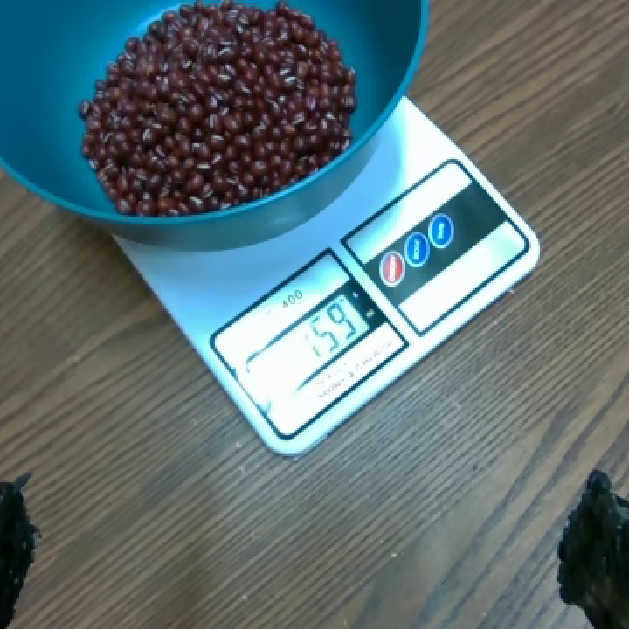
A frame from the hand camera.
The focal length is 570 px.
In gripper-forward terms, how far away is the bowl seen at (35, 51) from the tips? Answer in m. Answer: Approximately 0.19 m.
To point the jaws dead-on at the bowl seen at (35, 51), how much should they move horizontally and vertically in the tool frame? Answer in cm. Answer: 11 cm to the left and 7 cm up.
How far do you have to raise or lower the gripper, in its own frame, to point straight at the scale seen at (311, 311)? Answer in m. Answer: 0.04 m down.
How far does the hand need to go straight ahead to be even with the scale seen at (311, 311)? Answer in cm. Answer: Approximately 15 cm.
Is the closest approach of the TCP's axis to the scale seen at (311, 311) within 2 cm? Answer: No.
